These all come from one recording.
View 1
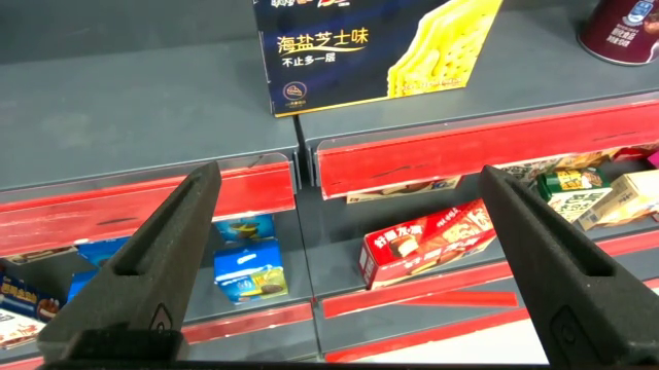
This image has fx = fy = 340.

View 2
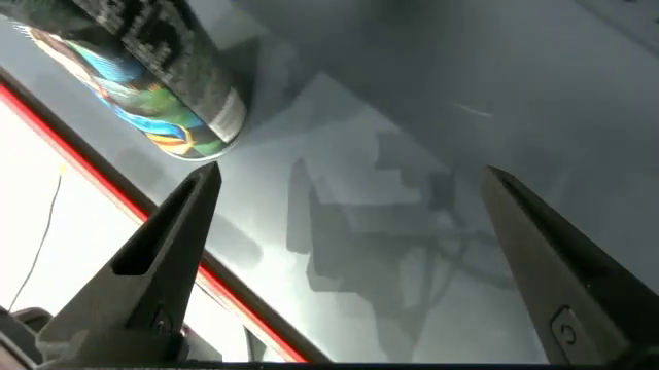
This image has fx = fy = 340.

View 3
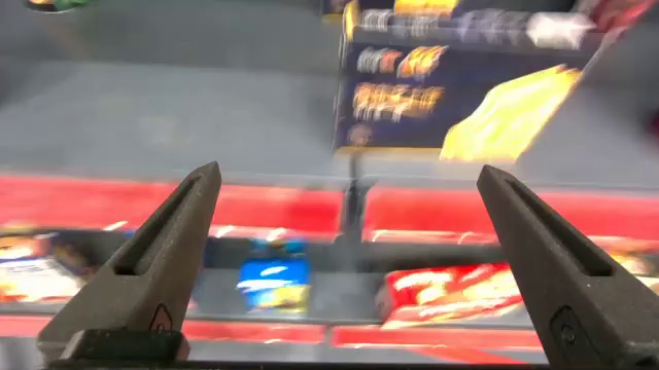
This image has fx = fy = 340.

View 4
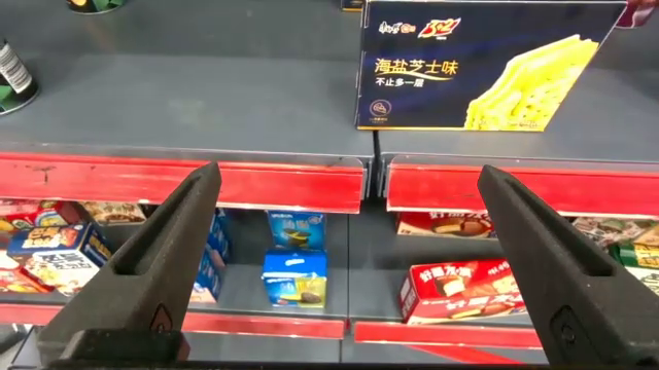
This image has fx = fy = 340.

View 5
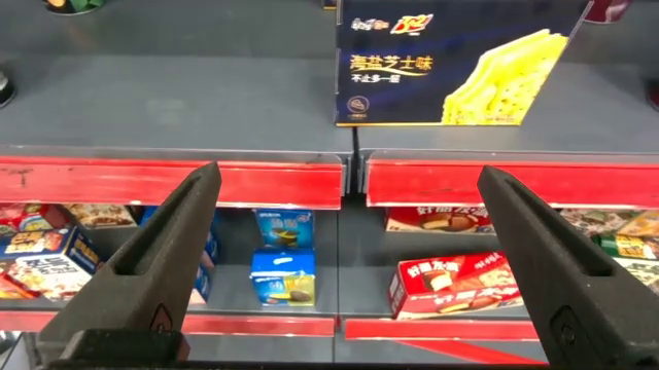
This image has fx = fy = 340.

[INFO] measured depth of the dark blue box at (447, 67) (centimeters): 24.7
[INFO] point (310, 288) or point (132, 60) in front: point (132, 60)
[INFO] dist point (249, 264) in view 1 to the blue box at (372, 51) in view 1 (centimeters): 36.1
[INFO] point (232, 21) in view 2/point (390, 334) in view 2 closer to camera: point (390, 334) in view 2
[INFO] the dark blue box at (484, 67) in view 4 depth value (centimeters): 24.1
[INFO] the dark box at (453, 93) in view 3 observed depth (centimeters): 23.6
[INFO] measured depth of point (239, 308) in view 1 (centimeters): 55.3
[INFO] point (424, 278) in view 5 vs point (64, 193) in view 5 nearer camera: point (64, 193) in view 5
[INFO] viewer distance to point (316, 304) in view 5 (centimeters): 59.4
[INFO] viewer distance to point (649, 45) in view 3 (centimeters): 41.0
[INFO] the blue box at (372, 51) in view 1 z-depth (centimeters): 23.0
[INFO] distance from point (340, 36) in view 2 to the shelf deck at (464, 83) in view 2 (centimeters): 9.6
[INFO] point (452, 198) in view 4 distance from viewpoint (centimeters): 27.6
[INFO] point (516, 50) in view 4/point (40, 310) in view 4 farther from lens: point (40, 310) in view 4
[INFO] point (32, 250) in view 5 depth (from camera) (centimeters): 48.6
